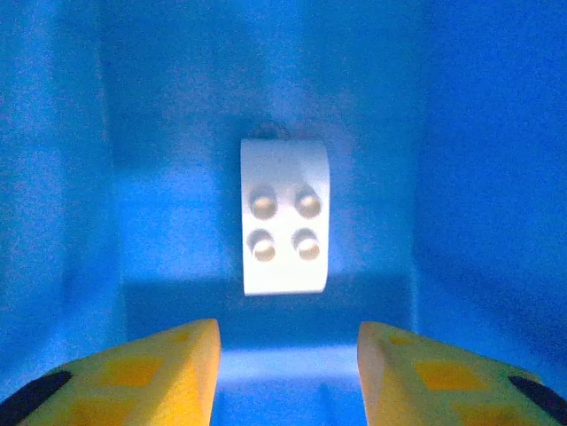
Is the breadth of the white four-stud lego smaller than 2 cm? no
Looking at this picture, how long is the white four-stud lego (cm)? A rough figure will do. 6 cm
